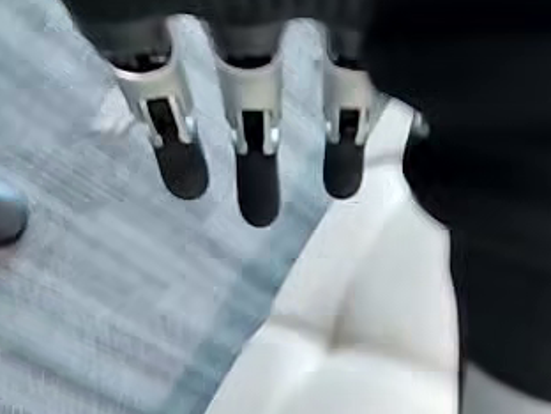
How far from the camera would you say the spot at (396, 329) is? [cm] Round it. 37 cm
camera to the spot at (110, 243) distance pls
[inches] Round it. 24 in
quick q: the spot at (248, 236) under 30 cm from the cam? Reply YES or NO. NO
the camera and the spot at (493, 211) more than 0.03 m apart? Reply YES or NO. YES
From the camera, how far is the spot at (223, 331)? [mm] 655 mm
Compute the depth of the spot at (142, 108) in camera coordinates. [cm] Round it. 16 cm
